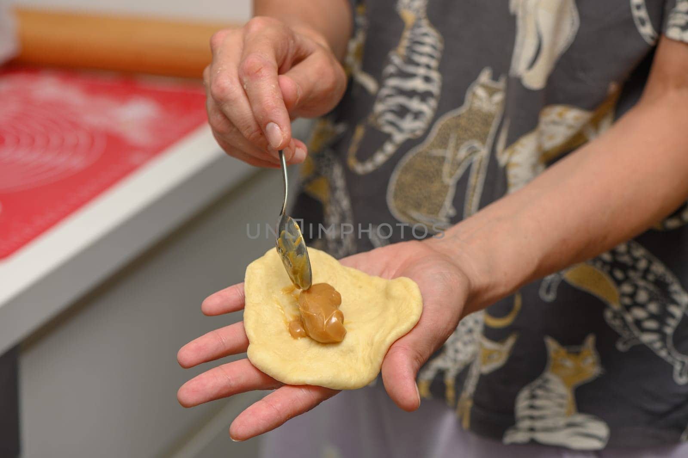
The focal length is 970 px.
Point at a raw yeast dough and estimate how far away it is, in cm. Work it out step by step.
Location: (359, 310)
Opposite edges: (244, 322), (417, 321)
Apparent size = sqrt((417 - 244)**2 + (322 - 321)**2) = 173 px
True size ~ 9.3 cm
Distance = focal length * true size / apparent size = 970 * 9.3 / 173 = 52.1 cm
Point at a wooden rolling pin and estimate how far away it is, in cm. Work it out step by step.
Location: (113, 43)
Opposite edges: (19, 35), (208, 49)
Apparent size = sqrt((208 - 19)**2 + (49 - 35)**2) = 190 px
True size ~ 17.0 cm
Distance = focal length * true size / apparent size = 970 * 17.0 / 190 = 86.8 cm
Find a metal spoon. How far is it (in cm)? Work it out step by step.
Location: (292, 241)
Opposite edges: (279, 152), (301, 288)
Apparent size = sqrt((301 - 279)**2 + (288 - 152)**2) = 138 px
True size ~ 7.5 cm
Distance = focal length * true size / apparent size = 970 * 7.5 / 138 = 52.7 cm
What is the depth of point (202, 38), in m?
0.846
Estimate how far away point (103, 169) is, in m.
0.719
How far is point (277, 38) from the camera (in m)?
0.526
